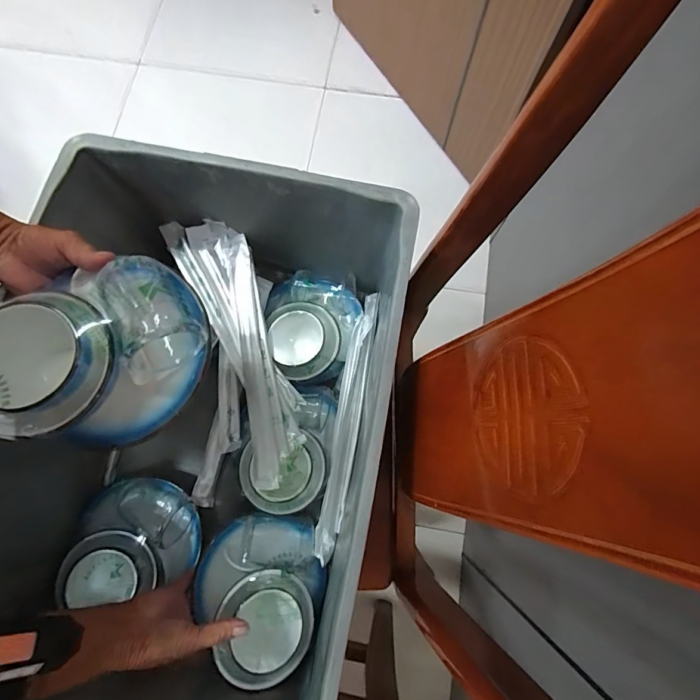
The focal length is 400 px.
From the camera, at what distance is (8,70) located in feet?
4.60

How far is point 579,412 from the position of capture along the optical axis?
199 millimetres

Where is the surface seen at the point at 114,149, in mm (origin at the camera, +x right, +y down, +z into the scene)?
(-234, -199, 394)

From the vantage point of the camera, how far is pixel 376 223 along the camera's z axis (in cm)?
41.9

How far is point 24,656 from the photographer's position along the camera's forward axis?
0.26m

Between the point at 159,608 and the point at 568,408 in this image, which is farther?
the point at 159,608

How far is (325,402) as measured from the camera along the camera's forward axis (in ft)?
1.75

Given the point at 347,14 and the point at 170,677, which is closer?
the point at 170,677

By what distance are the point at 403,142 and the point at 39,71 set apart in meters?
1.32

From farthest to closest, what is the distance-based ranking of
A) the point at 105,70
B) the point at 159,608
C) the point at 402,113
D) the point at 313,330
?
the point at 105,70 > the point at 402,113 > the point at 313,330 > the point at 159,608

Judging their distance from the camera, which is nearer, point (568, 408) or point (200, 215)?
point (568, 408)

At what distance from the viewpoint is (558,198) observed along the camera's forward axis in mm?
619

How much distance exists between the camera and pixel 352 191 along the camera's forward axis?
39.1 centimetres

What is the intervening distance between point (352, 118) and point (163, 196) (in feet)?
3.33

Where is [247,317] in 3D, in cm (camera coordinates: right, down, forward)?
(-12.9, -4.1, 50.1)

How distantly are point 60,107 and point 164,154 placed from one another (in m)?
1.53

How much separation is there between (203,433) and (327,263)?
29.5 centimetres

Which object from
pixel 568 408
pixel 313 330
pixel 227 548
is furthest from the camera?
pixel 313 330

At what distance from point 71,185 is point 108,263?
0.758ft

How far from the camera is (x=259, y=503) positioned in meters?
0.47

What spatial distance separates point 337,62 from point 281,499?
57.66 inches

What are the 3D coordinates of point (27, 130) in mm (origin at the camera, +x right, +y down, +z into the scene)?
(-1185, -805, 1456)

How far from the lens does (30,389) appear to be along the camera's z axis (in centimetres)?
30.7
